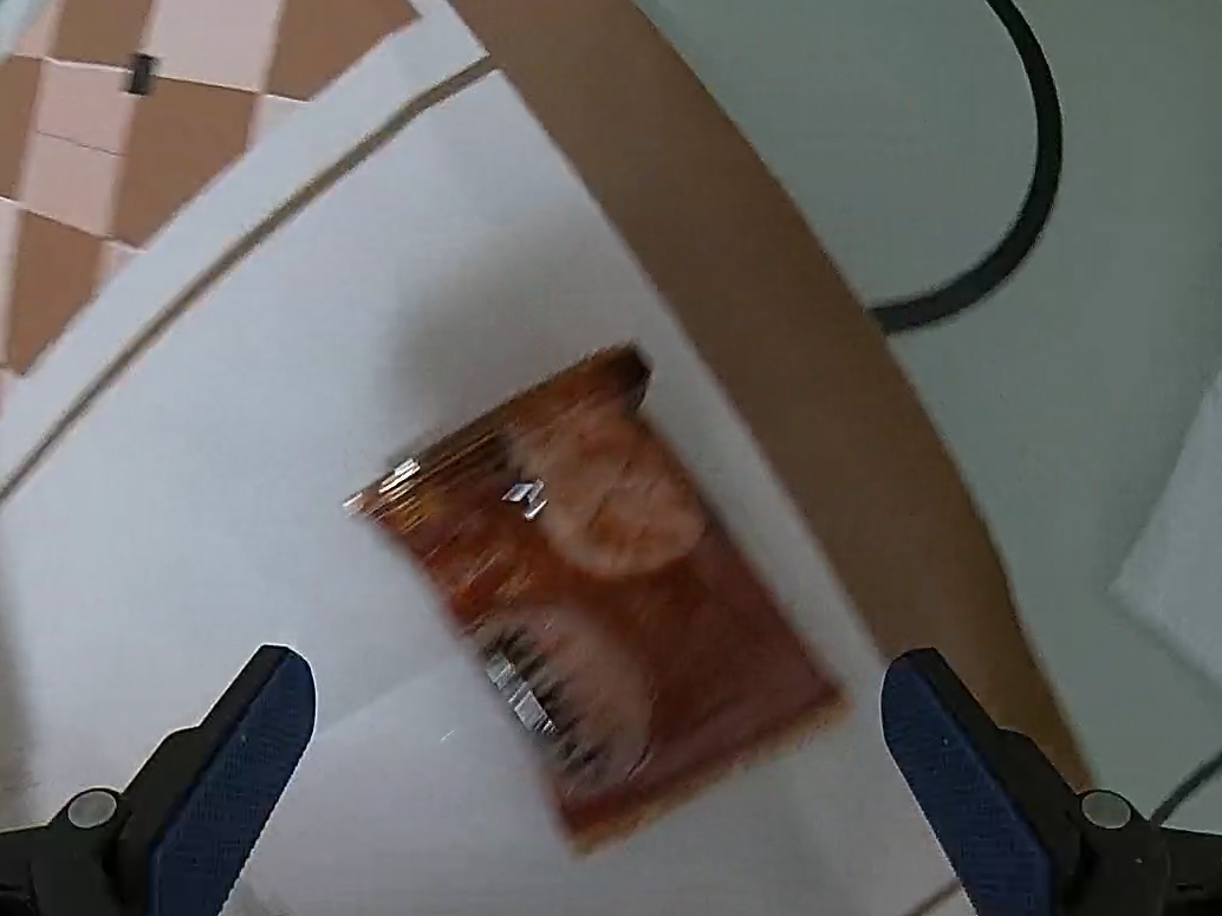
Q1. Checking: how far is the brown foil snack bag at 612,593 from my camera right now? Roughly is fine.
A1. Close to 13 cm.

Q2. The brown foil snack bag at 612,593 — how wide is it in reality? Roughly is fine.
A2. Close to 5 cm.

